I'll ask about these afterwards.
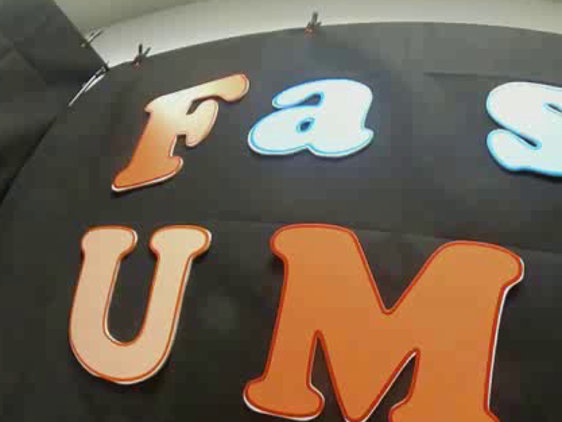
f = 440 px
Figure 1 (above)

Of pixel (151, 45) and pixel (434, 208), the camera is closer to pixel (434, 208).
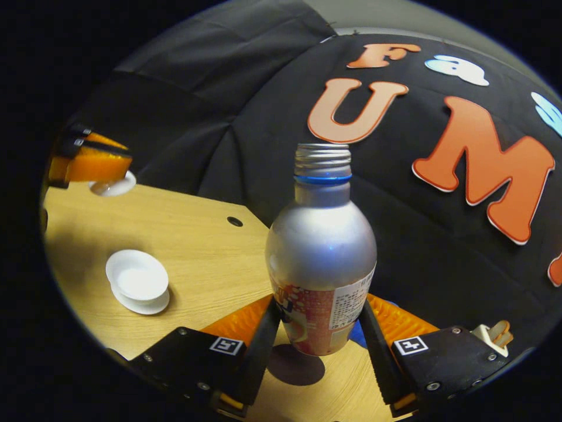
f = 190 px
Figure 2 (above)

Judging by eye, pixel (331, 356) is 24 cm from the camera.
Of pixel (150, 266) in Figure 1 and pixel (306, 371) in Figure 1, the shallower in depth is pixel (306, 371) in Figure 1.
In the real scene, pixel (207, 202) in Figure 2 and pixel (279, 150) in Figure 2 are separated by 37 cm, point to point.
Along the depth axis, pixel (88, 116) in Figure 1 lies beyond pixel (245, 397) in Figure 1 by 67 cm.
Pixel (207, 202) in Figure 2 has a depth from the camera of 73 cm.
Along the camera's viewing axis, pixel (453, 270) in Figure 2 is 29 cm out.
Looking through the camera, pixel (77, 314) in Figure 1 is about 83 cm away.
